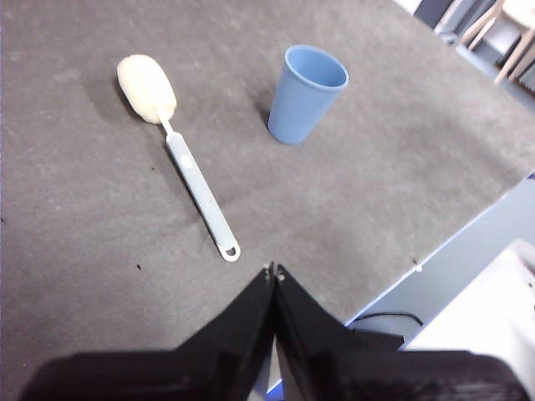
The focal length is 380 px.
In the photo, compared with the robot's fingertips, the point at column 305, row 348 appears lower.
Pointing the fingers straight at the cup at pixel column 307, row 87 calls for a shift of 3.8 cm to the right and 4.2 cm up.
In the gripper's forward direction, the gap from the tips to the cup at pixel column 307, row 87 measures 33.4 cm.
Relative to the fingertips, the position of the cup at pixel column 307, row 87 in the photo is higher.
